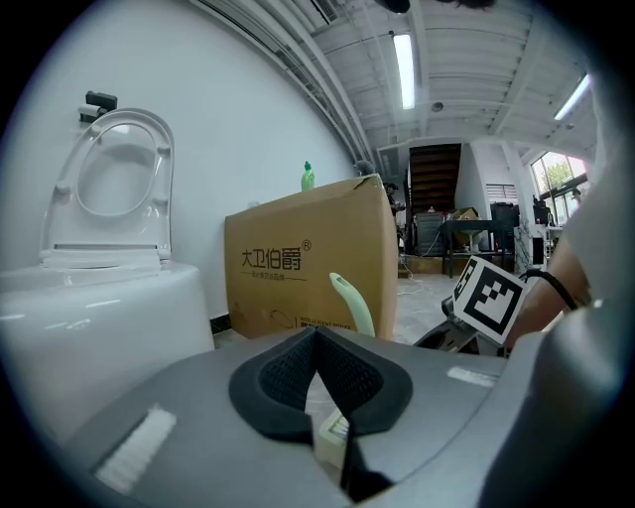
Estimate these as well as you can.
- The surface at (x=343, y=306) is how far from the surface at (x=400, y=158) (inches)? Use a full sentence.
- A straight line from the surface at (x=400, y=158) to the surface at (x=343, y=306) would be 155.8 in long.
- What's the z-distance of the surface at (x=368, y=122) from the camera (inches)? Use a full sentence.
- The range from the camera to the surface at (x=368, y=122) is 87.1 in.
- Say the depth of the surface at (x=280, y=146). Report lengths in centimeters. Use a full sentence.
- The surface at (x=280, y=146) lies at roughly 112.7 cm from the camera.
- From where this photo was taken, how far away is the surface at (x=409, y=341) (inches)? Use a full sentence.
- The distance between the lens and the surface at (x=409, y=341) is 22.5 in.
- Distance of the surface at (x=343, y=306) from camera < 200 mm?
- No
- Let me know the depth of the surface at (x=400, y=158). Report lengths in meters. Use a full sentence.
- The surface at (x=400, y=158) has a depth from the camera of 2.932 m.
